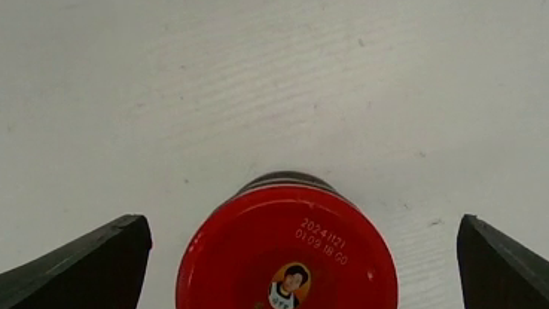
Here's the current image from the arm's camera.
sideways alignment to the red cap located at (x=287, y=285): 0.5 centimetres to the left
the red cap located at (x=287, y=285) depth from viewpoint: 17.0 centimetres
